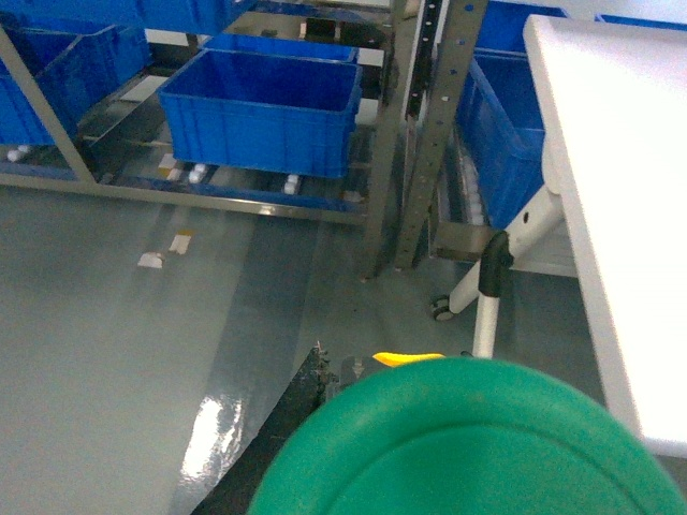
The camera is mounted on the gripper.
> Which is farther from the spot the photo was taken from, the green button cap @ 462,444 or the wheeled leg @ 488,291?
The wheeled leg
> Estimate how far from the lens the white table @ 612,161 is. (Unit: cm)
Roughly 37.1cm
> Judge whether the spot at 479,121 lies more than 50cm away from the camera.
Yes
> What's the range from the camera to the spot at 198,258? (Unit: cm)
Roughly 120.5cm
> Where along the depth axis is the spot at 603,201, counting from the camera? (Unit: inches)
Roughly 13.3in
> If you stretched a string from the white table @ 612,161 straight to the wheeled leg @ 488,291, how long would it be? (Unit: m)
Roughly 0.348m
